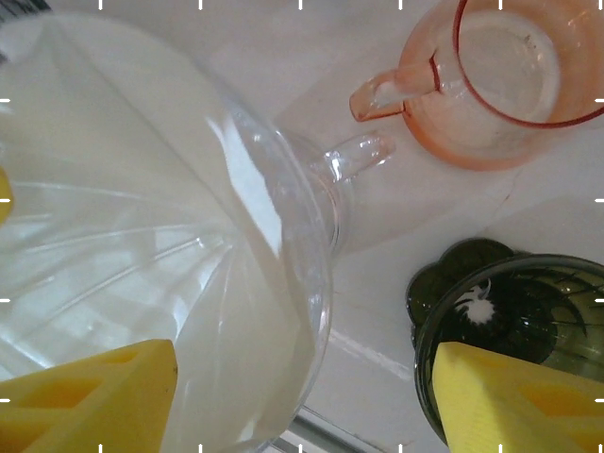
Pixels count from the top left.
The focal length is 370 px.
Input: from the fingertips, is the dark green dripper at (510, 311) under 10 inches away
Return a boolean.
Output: True
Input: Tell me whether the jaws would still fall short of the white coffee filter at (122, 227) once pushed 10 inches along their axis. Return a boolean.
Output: False
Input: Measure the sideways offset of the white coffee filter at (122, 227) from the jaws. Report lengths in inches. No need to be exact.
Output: Left by 5 inches.
